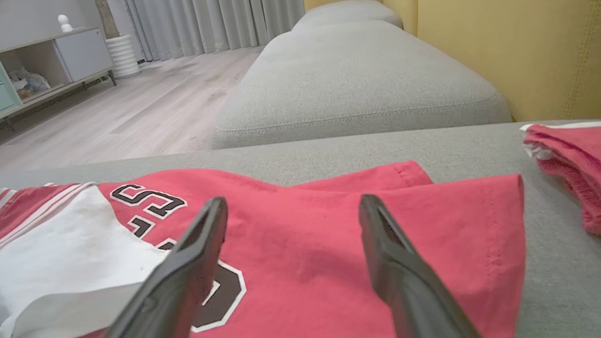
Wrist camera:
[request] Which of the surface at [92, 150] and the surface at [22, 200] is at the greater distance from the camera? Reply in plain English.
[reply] Probably the surface at [92, 150].
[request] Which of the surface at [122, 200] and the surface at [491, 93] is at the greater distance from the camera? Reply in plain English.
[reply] Probably the surface at [491, 93].
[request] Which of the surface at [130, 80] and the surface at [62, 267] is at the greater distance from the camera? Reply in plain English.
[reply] Probably the surface at [130, 80].
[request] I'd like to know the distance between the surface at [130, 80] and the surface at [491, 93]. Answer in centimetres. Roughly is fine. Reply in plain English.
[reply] Looks like 309 cm.
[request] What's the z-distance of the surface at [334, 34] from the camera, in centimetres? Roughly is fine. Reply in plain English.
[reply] 116 cm.
